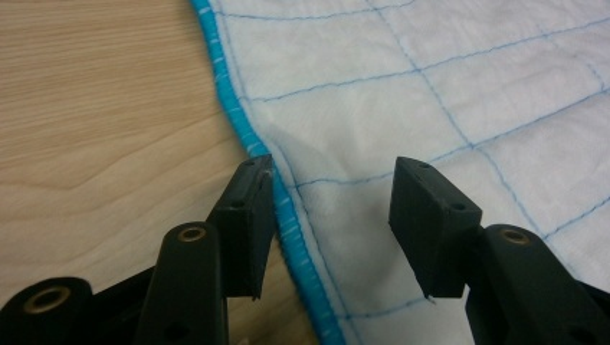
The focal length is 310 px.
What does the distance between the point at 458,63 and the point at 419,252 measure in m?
0.12

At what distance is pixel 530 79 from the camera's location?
0.16m

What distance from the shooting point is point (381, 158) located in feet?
0.41

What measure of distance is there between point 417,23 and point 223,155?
0.13 meters

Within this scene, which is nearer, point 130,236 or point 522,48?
point 130,236

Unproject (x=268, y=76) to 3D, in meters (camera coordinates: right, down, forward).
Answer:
(-0.016, -0.043, 0.139)

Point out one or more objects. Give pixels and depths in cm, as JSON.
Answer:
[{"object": "blue hem", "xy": [248, 130], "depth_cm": 12.3}]

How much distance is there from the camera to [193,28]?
149 millimetres

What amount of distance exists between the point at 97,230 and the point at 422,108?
13.6 cm

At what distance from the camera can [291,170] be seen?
11.9 centimetres

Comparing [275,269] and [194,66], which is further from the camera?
[194,66]

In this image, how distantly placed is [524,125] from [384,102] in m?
0.07

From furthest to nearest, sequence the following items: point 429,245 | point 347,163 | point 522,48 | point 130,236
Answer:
point 522,48 > point 347,163 > point 130,236 > point 429,245

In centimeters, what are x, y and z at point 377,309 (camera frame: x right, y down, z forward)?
(2.3, 4.3, 9.9)

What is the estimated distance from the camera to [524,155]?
13.6cm

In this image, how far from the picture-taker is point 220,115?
126mm

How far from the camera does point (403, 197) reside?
8.9cm

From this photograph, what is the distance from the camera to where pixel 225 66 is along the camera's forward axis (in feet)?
0.45
